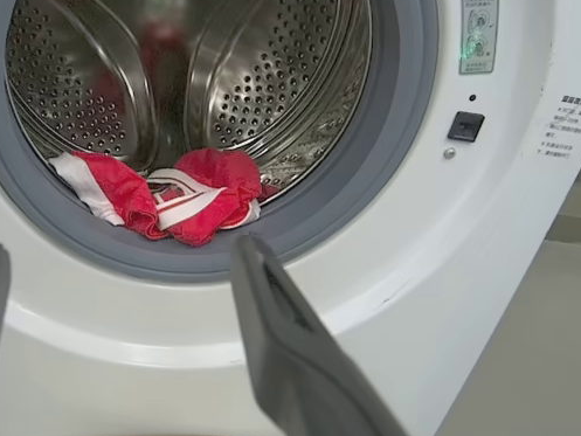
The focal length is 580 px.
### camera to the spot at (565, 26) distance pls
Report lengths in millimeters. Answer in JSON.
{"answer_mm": 399}

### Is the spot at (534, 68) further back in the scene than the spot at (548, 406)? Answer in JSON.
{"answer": false}

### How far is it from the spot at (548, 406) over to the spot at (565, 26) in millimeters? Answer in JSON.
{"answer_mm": 674}

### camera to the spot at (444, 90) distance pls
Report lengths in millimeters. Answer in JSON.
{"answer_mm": 421}

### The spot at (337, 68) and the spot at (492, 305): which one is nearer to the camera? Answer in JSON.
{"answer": "spot at (492, 305)"}

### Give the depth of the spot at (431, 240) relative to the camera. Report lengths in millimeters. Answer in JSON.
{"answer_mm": 479}

